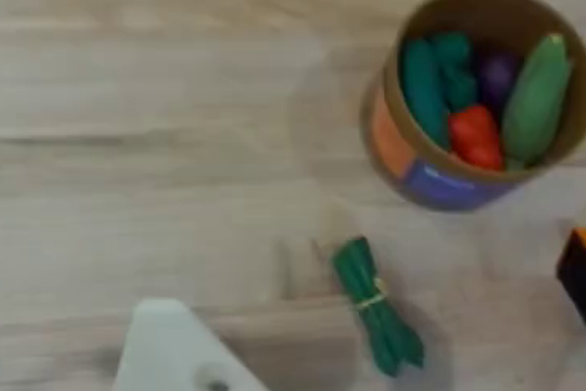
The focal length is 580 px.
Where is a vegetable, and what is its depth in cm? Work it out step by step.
Location: (377, 302)
Edge pixels: (343, 244), (404, 366)
Size in pixels = √((404 − 343)² + (366 − 244)²) = 136 px
True size ≈ 9.9 cm
Distance = focal length × true size / size in pixels = 580 × 9.9 / 136 = 42.2 cm
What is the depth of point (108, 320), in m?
0.40
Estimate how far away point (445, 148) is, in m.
0.42
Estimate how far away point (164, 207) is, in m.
0.44
